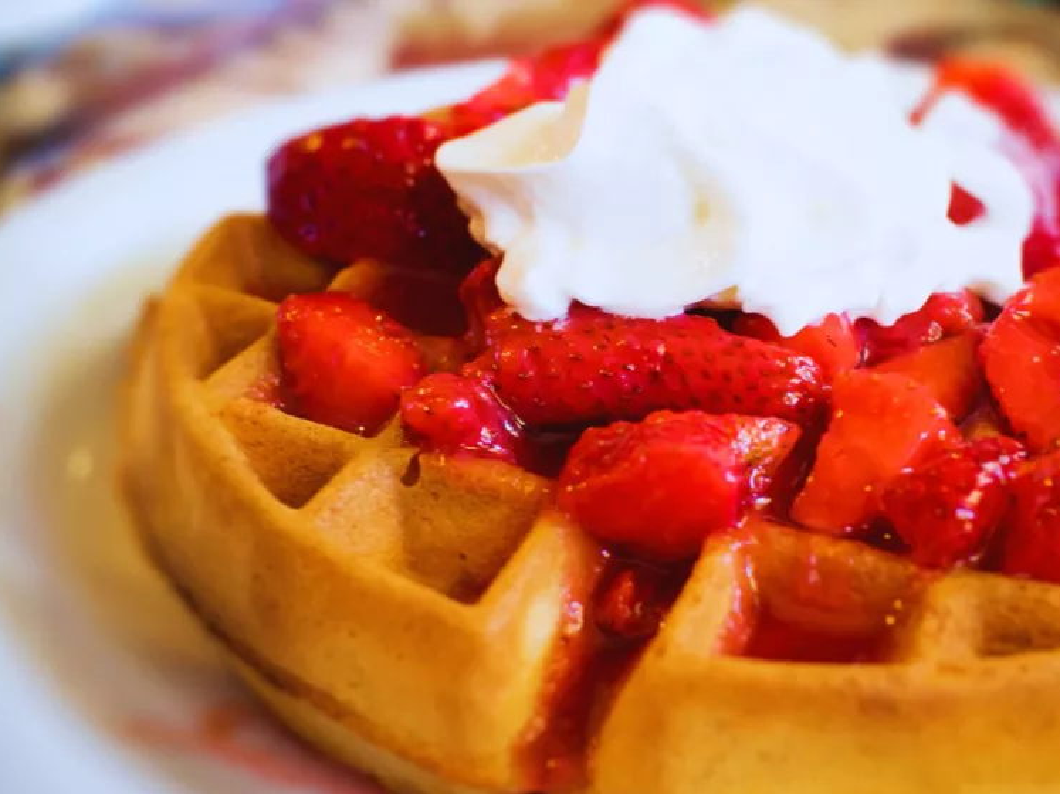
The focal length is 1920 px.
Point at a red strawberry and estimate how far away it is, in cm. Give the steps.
Pixel: (646, 369)
Opposite edges: (477, 363), (822, 377)
Apparent span = sqrt((822 - 477)^2 + (377 - 363)^2) = 345 px
Actual span ≈ 4.0 cm
Distance = focal length * actual span / apparent span = 1920 * 4.0 / 345 = 22.3 cm
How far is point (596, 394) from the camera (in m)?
0.222
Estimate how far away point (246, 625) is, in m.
0.225
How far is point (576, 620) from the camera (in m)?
0.217
